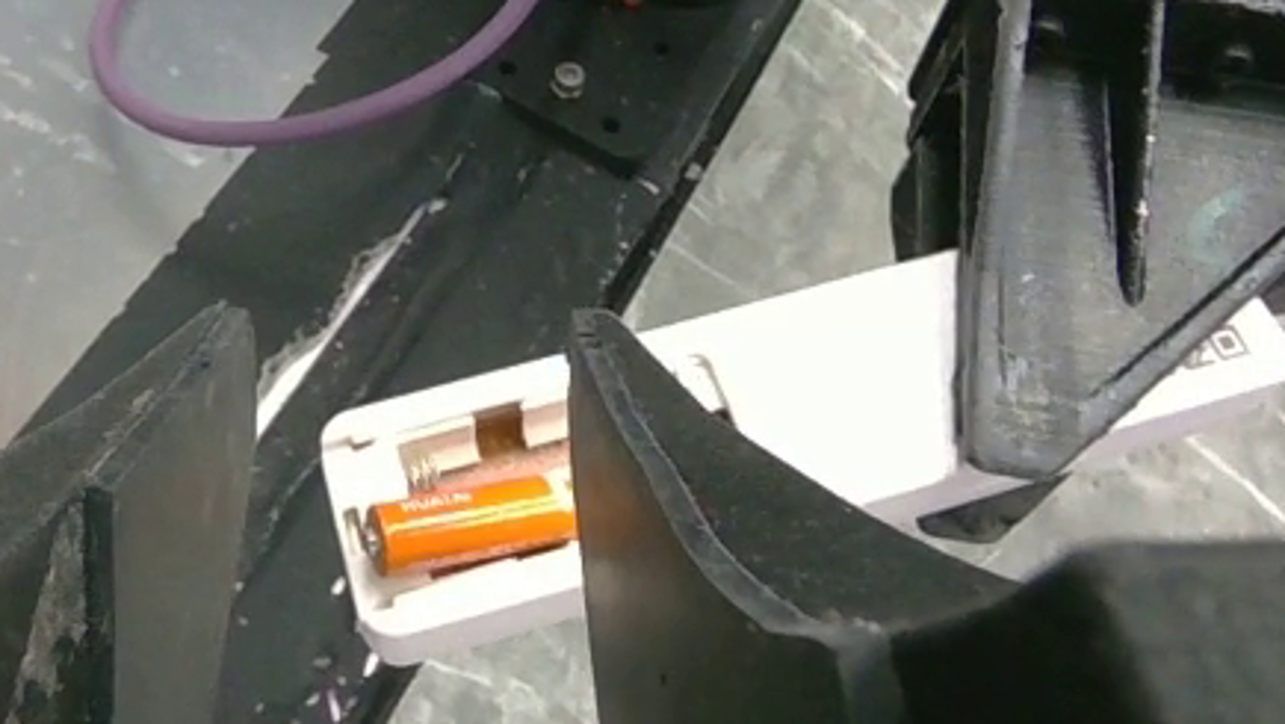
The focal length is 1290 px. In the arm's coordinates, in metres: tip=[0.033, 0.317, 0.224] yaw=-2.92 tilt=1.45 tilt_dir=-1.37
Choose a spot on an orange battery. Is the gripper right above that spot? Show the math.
Orange battery: at (471, 524)
Where the gripper would land: (369, 481)
Offset right in the picture ≈ 0.014 m
Offset up in the picture ≈ -0.008 m
Picture right, in the arm's axes = (cos(yaw), sin(yaw)) = (cos(-2.92), sin(-2.92)) = (-0.976, -0.220)
Picture up, in the arm's axes = (-sin(yaw), cos(yaw)) = (0.220, -0.976)
Move = offset right * picture right + offset up * picture up = 0.014 * (-0.976, -0.220) + (-0.008) * (0.220, -0.976) = (-0.015, 0.005) m
Target = tip + move = (0.033, 0.317) + (-0.015, 0.005) = (0.018, 0.322) m
Length of the move = sqrt((-0.015)^2 + 0.005^2) = 0.016 m
Lined up (within 0.02 m)? 0.016 < 0.02, so yes
